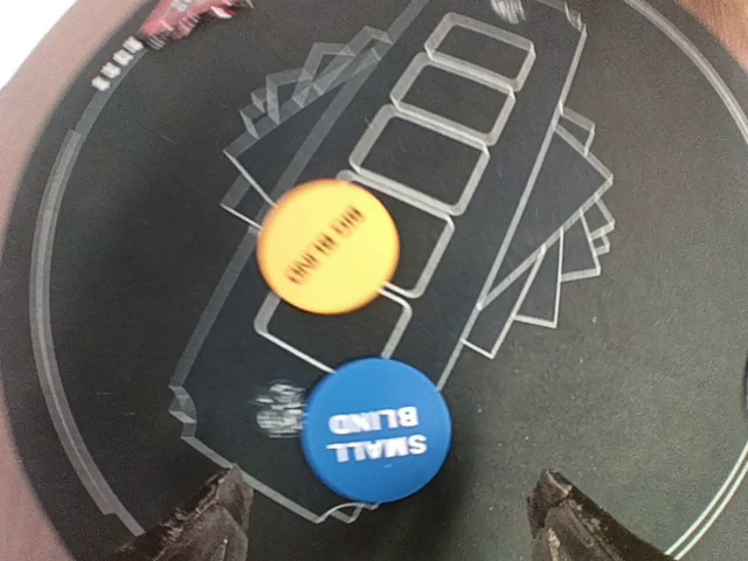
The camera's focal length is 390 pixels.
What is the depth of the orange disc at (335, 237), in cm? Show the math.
Physical size ~ 4.9 cm
Edges: (283, 299), (372, 195)
Size in the image = sqrt((372 - 283)**2 + (299 - 195)**2) = 137 px
Distance = focal length * physical size / size in the image = 390 * 4.9 / 137 = 13.9 cm
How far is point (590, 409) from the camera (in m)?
0.12
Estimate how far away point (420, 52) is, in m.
0.16
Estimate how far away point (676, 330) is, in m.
0.13
